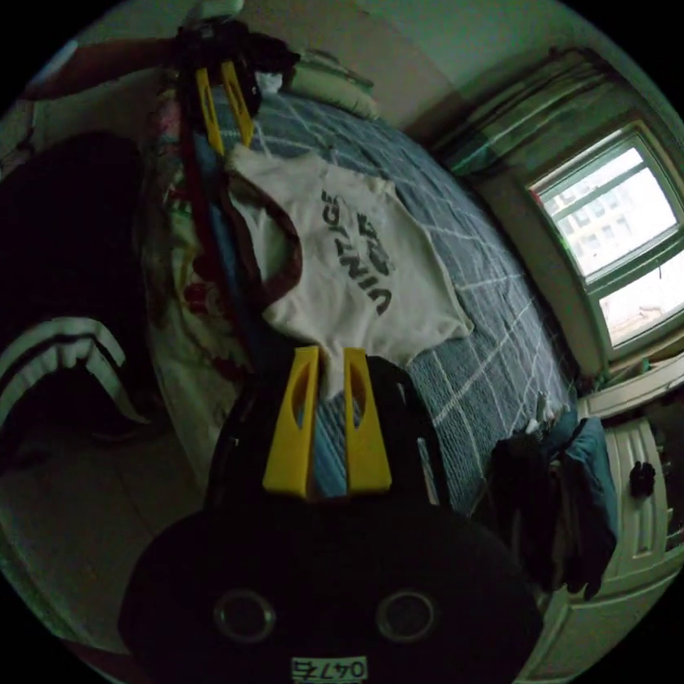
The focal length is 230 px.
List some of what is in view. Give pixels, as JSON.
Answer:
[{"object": "white cabinet", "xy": [641, 478]}]

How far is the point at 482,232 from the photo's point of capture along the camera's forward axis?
3.518 feet

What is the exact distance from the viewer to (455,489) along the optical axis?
30.7cm

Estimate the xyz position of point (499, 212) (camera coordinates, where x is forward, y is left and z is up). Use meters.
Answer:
(1.561, -1.367, 1.141)

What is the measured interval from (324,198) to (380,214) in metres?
0.146

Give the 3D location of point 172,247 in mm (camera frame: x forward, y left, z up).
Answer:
(210, 193, 111)

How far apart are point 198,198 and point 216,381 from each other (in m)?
0.230

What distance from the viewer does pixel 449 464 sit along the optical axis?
0.318 meters

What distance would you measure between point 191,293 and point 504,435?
675 millimetres

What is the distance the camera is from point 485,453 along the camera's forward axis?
0.390m

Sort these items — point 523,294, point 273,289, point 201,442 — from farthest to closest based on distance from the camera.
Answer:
1. point 523,294
2. point 273,289
3. point 201,442

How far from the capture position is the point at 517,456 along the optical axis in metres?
0.359

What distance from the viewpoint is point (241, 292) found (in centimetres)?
22.7

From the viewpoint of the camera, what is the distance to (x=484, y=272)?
2.572 feet

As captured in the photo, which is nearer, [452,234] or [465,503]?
[465,503]

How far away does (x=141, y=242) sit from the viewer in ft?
0.680

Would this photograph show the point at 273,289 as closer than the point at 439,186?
Yes

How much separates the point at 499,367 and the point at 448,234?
1.490 ft
